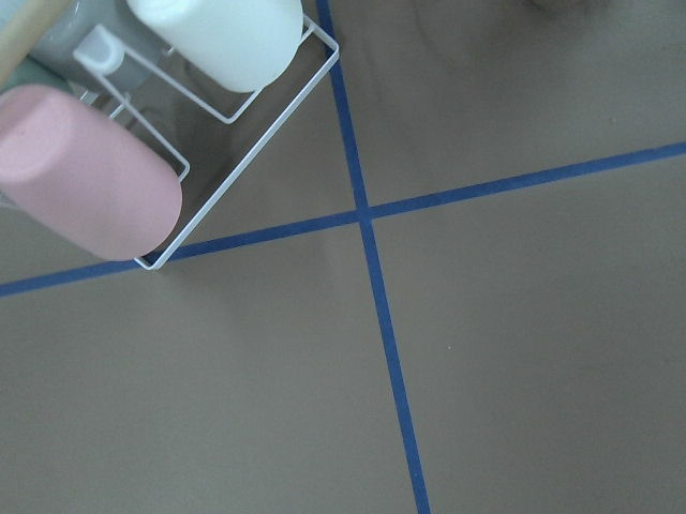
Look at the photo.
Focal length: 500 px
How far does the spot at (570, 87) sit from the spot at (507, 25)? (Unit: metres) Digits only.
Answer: 0.070
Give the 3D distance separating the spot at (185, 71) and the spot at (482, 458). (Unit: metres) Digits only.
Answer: 0.382
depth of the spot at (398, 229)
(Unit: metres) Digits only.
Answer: 0.390
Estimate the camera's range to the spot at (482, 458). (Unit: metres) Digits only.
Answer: 0.384
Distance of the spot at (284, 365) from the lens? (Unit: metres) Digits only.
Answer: 0.389
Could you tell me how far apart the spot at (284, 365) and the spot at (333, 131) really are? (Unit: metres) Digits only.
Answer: 0.188
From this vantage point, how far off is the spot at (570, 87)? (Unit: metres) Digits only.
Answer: 0.390
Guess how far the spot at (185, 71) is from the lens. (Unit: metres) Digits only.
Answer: 0.395
